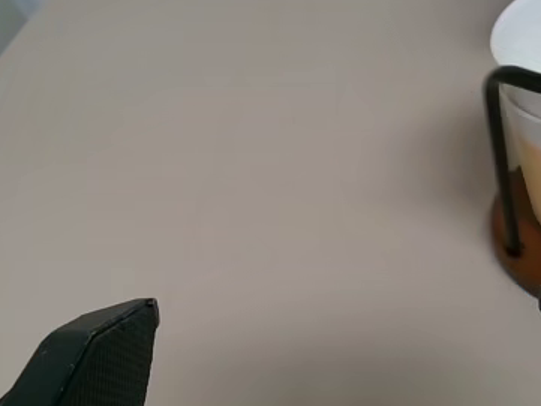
From the viewpoint of this photo, the surface at [523, 27] is 237 mm away.
From the camera's viewpoint, the farther of the surface at [108, 384] and the surface at [537, 192] is the surface at [537, 192].
Seen from the camera, the surface at [430, 205] lies at a depth of 331 mm.
The surface at [436, 223] is farther from the camera than the surface at [119, 387] by 239 mm.
A string stretched from the surface at [537, 192] to the surface at [436, 223] would measure 67 mm.
The range from the camera to the surface at [513, 256] is 287 mm.
